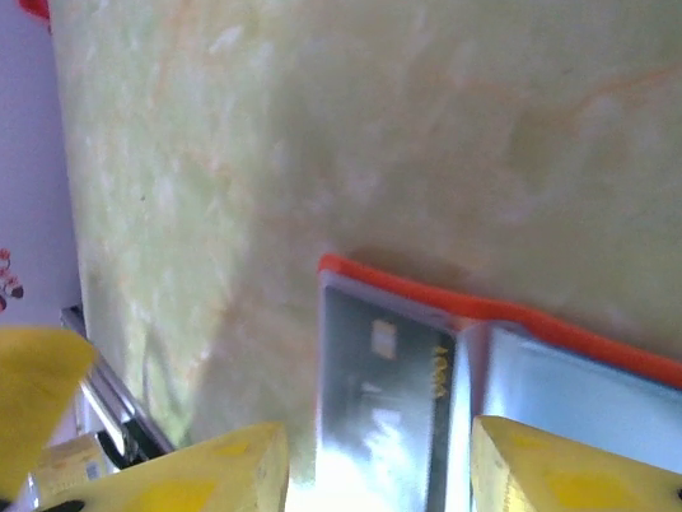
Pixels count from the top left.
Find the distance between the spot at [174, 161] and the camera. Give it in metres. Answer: 0.280 metres
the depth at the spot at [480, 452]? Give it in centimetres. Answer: 8.5 centimetres
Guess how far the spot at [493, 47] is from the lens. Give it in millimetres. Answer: 122 millimetres
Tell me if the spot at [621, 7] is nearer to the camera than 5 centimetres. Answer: no
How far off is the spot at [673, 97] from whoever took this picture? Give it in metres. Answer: 0.094 metres
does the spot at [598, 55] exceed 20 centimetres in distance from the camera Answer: no
